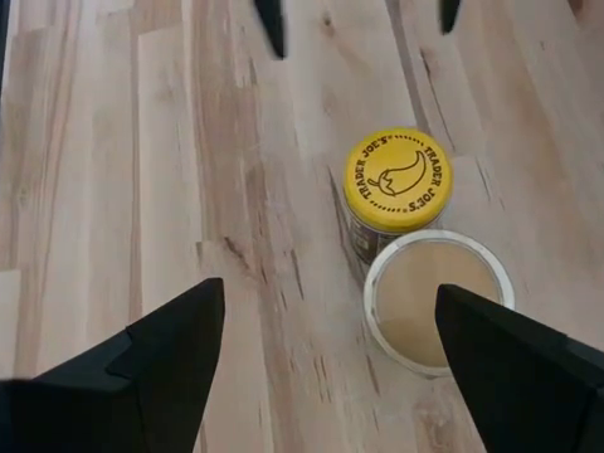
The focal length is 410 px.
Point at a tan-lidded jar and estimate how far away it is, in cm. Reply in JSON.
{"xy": [434, 257], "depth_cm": 16.8}
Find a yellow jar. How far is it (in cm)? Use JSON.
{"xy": [398, 176], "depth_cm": 18.0}
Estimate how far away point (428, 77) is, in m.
0.312
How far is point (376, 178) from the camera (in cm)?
18.1
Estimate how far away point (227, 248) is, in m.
0.302
